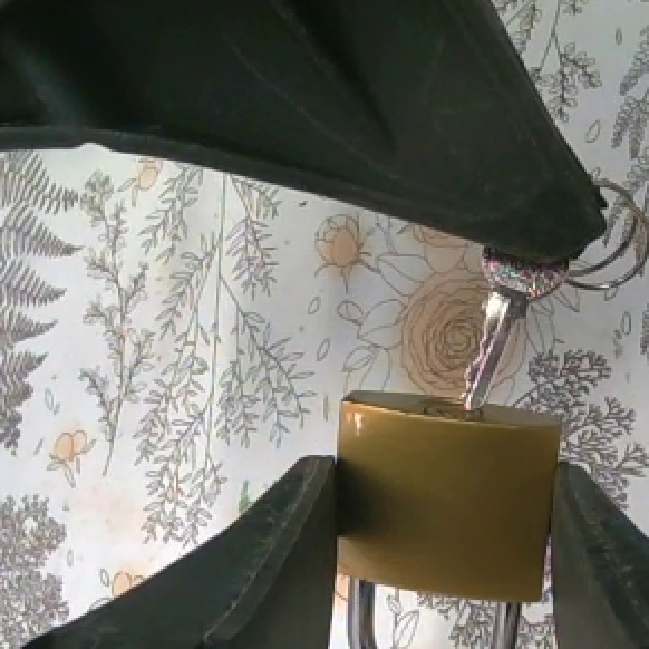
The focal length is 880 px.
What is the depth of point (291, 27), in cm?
12.7
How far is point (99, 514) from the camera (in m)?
0.306
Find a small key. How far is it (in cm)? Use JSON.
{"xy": [518, 279], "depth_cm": 15.2}
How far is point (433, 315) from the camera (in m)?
0.259
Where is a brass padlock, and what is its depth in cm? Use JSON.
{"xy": [442, 485], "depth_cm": 14.2}
